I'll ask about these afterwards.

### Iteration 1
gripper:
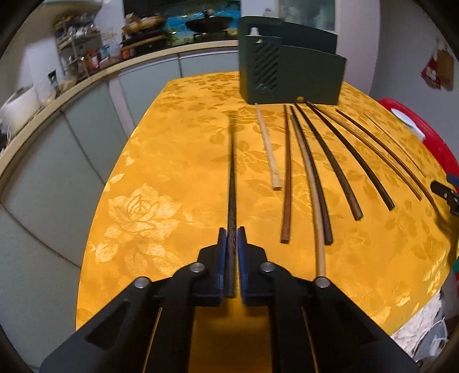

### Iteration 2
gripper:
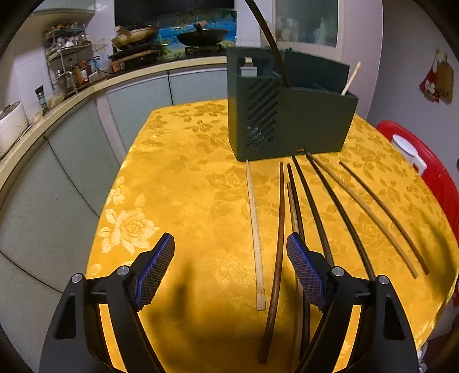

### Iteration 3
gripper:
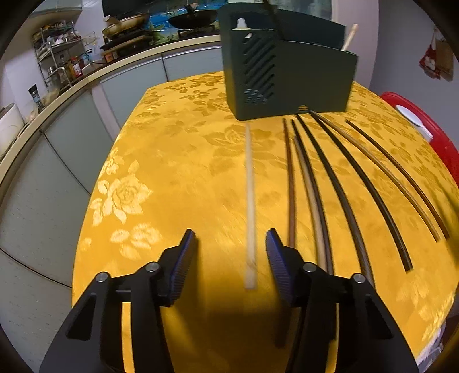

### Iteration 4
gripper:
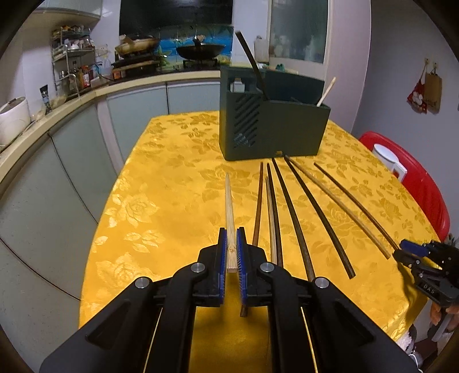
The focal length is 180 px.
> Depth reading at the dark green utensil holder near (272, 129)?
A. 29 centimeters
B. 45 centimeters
A. 29 centimeters
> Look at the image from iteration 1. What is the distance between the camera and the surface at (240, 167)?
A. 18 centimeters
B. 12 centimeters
A. 18 centimeters
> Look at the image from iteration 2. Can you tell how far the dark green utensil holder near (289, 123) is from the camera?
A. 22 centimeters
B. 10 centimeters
A. 22 centimeters
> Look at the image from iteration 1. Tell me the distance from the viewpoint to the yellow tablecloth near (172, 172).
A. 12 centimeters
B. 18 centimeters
B. 18 centimeters
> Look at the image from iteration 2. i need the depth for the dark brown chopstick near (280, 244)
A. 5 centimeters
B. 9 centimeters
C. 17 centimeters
C. 17 centimeters
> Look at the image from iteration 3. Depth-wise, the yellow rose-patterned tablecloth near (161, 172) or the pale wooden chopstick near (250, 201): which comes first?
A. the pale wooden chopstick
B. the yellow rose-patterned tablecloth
A. the pale wooden chopstick
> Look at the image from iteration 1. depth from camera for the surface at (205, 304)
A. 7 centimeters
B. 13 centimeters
A. 7 centimeters
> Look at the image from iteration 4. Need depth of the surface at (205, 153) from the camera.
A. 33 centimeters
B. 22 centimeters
A. 33 centimeters
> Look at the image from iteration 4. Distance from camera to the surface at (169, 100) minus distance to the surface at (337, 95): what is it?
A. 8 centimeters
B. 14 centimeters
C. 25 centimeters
B. 14 centimeters
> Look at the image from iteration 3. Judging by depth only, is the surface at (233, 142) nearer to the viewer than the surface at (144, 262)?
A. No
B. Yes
A. No
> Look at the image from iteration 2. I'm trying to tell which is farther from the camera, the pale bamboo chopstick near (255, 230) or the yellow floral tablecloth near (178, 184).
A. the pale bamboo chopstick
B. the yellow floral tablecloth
B. the yellow floral tablecloth
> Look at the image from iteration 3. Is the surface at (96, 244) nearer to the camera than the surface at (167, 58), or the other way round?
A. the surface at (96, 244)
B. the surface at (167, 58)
A. the surface at (96, 244)
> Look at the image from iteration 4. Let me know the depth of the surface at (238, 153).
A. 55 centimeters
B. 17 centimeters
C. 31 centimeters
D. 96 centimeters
C. 31 centimeters
